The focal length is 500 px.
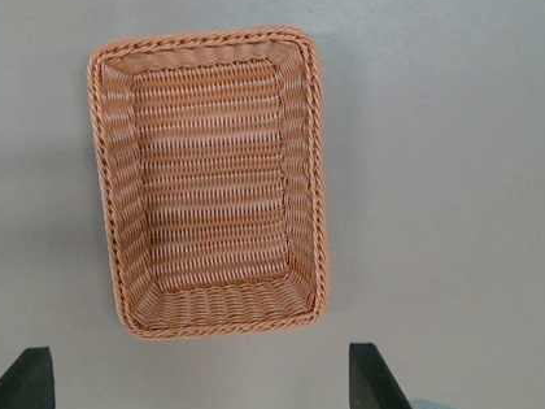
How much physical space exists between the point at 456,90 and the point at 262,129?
234 mm

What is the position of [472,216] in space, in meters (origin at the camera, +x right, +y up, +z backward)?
(0.249, -0.014, -0.646)

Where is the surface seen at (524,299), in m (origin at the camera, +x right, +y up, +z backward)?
(0.326, -0.122, -0.682)

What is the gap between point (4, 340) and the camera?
2.111ft

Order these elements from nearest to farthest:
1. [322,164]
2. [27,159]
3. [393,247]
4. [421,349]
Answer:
[322,164], [27,159], [393,247], [421,349]

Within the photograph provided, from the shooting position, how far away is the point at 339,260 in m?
0.648

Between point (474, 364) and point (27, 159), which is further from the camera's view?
point (474, 364)

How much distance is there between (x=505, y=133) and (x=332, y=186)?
0.712ft

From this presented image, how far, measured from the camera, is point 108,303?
0.641 metres

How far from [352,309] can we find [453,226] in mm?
165

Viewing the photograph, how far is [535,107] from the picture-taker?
615 mm

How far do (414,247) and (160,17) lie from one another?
0.418 meters

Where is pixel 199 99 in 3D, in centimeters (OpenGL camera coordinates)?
(-8.5, 12.2, -57.3)

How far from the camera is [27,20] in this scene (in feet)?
1.781

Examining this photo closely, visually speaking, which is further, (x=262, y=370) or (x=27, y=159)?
(x=262, y=370)

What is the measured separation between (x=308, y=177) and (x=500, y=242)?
0.912ft

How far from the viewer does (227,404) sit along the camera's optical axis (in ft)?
2.270

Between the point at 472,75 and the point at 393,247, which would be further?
the point at 393,247

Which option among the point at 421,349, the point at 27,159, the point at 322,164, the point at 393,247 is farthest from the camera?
the point at 421,349

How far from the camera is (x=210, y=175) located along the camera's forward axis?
1.964 feet

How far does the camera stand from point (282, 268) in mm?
637

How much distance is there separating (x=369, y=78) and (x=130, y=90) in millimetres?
278

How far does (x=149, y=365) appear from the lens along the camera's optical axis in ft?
2.193
